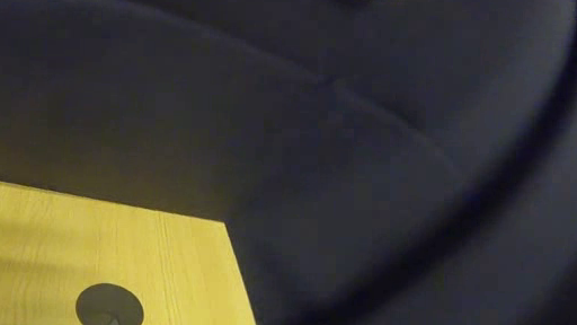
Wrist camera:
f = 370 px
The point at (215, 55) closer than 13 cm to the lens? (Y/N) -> N
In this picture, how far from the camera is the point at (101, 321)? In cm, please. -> 24.4 cm
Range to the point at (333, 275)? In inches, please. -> 18.6 in
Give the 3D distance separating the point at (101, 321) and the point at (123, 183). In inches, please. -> 6.6 in
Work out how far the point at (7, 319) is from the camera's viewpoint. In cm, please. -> 18.6 cm
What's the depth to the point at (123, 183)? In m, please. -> 0.347 m
